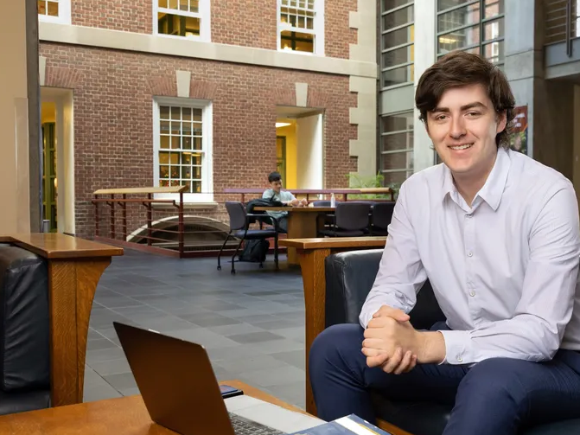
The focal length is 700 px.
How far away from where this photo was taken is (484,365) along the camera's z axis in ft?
4.95

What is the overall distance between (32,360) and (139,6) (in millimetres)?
10990

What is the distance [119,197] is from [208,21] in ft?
11.5

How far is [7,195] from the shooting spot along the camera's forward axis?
378cm

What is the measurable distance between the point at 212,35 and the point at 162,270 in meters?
5.92

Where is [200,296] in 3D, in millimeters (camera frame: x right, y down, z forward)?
(-770, 682, 6135)

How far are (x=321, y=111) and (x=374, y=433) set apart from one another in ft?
42.7

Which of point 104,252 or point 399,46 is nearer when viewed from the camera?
point 104,252

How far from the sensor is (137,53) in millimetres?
12108

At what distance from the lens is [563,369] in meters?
1.59

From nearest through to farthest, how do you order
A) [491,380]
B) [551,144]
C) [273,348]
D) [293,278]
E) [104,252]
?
1. [491,380]
2. [104,252]
3. [273,348]
4. [293,278]
5. [551,144]

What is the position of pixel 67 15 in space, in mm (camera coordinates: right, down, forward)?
(-3519, -3212, 11562)

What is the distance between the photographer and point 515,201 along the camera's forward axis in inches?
67.6

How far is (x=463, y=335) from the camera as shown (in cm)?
162

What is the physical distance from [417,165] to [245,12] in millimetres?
4304

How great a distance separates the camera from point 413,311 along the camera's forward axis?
2.25 m

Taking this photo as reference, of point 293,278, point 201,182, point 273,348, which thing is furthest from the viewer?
point 201,182

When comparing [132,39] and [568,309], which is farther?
[132,39]

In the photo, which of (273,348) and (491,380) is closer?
(491,380)

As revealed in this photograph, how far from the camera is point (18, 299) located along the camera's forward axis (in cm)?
209

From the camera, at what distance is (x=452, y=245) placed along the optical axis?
1.84 meters

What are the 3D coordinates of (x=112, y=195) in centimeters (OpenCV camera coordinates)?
(-293, -36, 1198)

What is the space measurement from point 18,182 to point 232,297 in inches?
103
